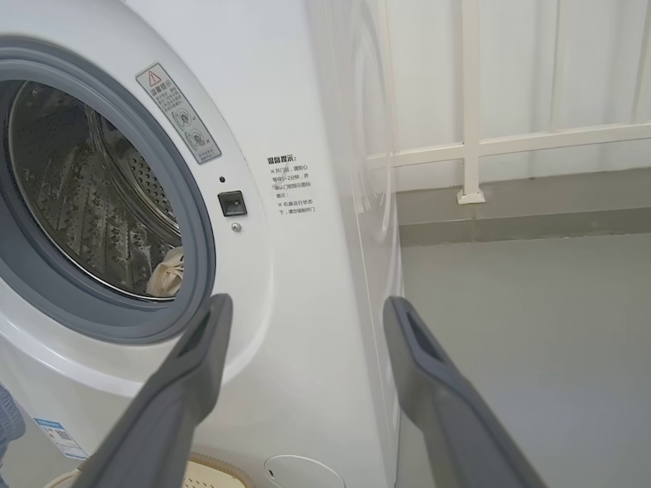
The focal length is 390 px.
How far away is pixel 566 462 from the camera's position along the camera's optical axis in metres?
0.482

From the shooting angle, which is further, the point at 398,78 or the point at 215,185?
the point at 398,78

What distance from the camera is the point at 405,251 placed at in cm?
93.5

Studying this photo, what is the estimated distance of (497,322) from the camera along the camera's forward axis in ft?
2.310

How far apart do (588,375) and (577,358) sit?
0.033 metres

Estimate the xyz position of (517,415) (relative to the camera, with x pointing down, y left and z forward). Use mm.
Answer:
(240, -267, 549)

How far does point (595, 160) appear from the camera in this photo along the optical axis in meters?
0.935

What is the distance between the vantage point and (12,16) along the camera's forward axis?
26.2 centimetres

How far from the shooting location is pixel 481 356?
651mm

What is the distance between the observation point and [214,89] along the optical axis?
0.792 feet

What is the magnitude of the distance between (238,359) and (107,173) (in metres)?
0.474

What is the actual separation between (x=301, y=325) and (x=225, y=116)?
0.178m

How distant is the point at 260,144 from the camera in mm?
253

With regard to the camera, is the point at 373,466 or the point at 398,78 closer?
the point at 373,466

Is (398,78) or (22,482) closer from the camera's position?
(22,482)

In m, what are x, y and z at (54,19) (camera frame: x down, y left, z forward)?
(-0.163, 0.195, 0.257)

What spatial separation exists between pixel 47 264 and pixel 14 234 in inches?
2.15

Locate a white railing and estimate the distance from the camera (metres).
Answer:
[468, 81], 0.830 metres
